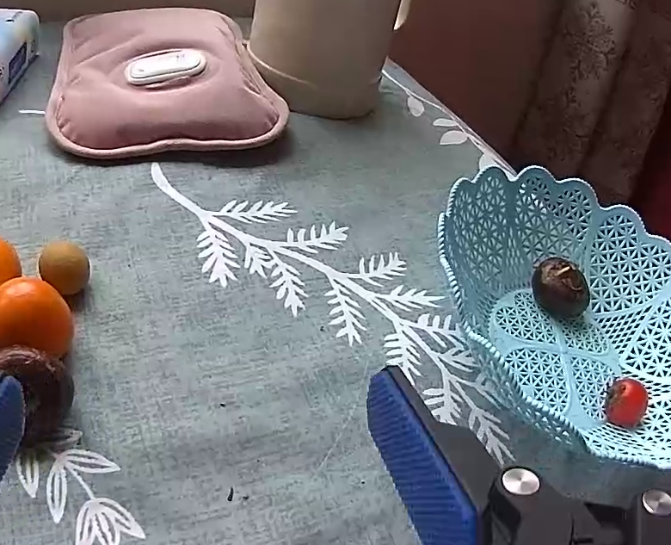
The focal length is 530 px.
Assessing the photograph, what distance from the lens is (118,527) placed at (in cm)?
17.5

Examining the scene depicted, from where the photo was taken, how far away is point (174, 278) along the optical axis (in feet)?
0.877

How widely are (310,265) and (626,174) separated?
878 millimetres

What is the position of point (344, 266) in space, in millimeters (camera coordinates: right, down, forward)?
(5, -3, 309)

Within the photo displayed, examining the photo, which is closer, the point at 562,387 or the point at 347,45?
the point at 562,387

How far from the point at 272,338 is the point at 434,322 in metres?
0.096

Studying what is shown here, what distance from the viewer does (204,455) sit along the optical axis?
0.677 feet

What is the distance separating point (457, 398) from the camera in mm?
263

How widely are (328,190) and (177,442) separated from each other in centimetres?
20.3

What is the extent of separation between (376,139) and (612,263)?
20.8 cm

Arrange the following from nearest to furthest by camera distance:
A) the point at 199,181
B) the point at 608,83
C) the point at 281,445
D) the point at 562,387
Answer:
the point at 281,445
the point at 562,387
the point at 199,181
the point at 608,83

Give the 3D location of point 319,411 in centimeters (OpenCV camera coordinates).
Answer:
(-0.5, 6.3, 23.6)

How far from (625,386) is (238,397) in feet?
0.703

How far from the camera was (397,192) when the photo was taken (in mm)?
374

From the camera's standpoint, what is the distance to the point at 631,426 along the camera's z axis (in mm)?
265

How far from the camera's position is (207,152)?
34.5 centimetres

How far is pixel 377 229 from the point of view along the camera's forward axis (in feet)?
1.118

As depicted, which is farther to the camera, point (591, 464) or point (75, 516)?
point (591, 464)

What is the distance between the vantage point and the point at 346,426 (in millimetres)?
234

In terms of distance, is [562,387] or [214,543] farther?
[562,387]

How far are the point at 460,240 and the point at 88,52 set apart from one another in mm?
323

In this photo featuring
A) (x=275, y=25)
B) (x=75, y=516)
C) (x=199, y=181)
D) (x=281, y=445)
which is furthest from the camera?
(x=275, y=25)

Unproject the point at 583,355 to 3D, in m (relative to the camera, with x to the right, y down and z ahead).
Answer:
(0.158, 0.052, 0.304)
